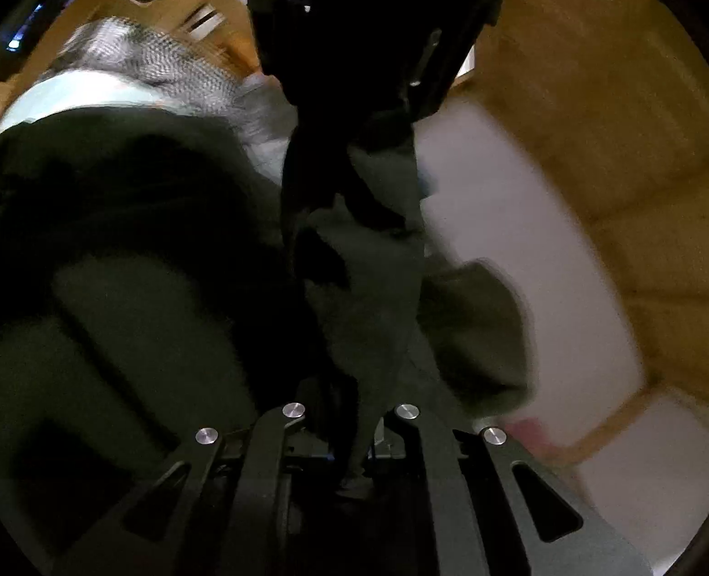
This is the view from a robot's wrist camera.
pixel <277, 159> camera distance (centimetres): 51
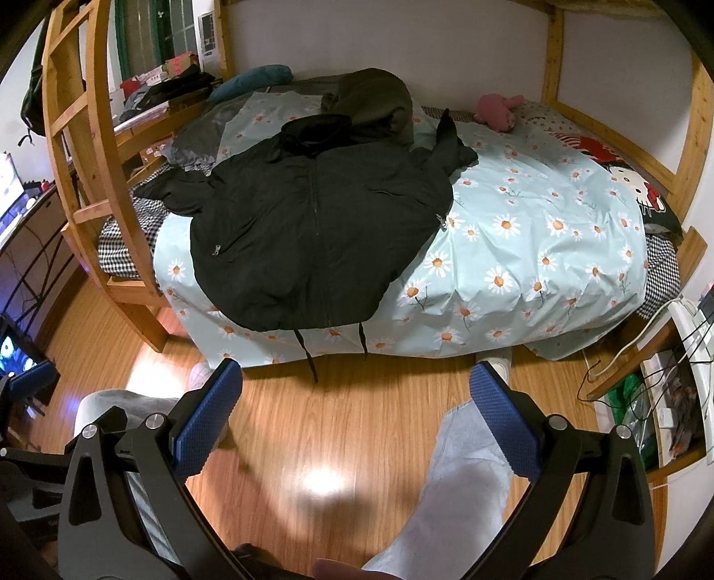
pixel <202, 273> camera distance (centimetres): 57
